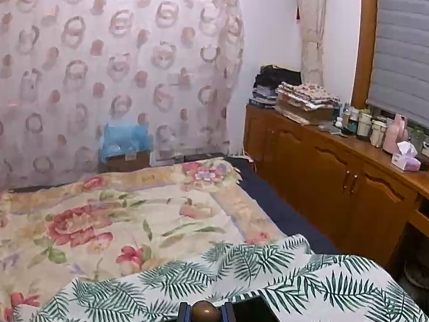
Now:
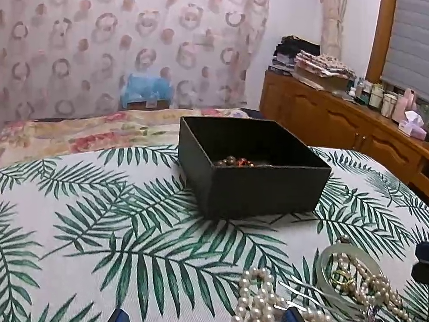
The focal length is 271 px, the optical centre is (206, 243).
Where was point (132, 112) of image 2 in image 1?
[110, 176]
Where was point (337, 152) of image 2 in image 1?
[335, 271]
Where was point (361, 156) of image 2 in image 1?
[361, 264]
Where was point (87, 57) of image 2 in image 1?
[60, 109]
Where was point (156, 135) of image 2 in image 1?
[136, 205]
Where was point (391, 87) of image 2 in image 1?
[378, 110]
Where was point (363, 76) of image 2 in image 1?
[348, 102]
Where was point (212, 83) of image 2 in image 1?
[192, 125]
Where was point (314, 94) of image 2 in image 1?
[299, 129]
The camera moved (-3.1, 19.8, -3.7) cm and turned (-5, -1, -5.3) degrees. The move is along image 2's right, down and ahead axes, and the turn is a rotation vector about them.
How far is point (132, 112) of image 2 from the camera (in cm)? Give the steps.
Same point in image 1: (110, 176)
Lens distortion: too large to triangulate
Depth ≈ 125.1 cm
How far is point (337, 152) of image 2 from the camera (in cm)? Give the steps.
Same point in image 1: (335, 271)
Lens distortion: too large to triangulate
Depth ≈ 43.8 cm
